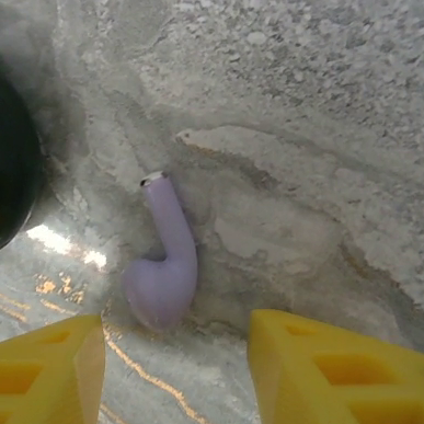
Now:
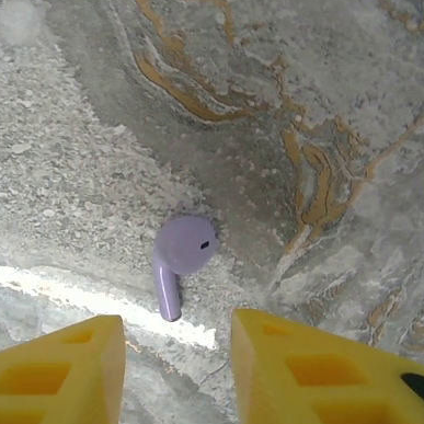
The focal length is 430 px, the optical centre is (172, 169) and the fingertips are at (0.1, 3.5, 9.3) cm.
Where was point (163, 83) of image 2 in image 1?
out of view
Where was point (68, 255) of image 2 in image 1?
[276, 110]
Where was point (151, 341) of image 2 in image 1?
[390, 261]
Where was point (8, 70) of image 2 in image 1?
out of view
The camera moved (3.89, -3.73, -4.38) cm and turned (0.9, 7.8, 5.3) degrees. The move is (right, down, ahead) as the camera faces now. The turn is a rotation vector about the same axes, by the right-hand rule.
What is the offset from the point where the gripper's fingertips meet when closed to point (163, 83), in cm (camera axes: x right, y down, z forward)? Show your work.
In image 1: out of view, so can't triangulate
Depth by eye ≈ 11.5 cm
Right of the camera = (x − centre x) × depth ÷ focal length = (163 − 172) × 11.5 ÷ 430 = -0.2 cm
Down from the camera = (y − centre y) × depth ÷ focal length = (83 − 169) × 11.5 ÷ 430 = -2.3 cm
Offset = (right, down, depth) − fingertips = (-0.2, -2.3, 11.5) − (0.1, 3.5, 9.3) = (-0.3, -5.8, 2.2) cm
Is that point where the fingertips would close? no
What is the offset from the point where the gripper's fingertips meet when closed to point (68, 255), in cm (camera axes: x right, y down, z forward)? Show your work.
In image 1: (276, 110)
Lens distortion: small
With the camera's turn undone = (276, 110) rotated by (-0.9, -7.8, -5.3) degrees = (210, 112)
Shift in y = 112 − 255 = -143 px
Pixels from centre = 112 − 169 = -57 px
Depth = (focal length × move down − pixels from centre × move ahead) ÷ shift = (430 × (-3.73) − (-57) × (-4.38)) ÷ (-143) = (-1603.9 − 249.66) ÷ (-143) = -1853.56 ÷ (-143) = 13.0 cm
Right of the camera = (x − centre x) × depth ÷ focal length = (68 − 172) × 13.0 ÷ 430 = -3.1 cm
Down from the camera = (y − centre y) × depth ÷ focal length = (255 − 169) × 13.0 ÷ 430 = 2.6 cm
Offset = (right, down, depth) − fingertips = (-3.1, 2.6, 13.0) − (0.1, 3.5, 9.3) = (-3.2, -0.9, 3.7) cm
Is that point where the fingertips would close? no
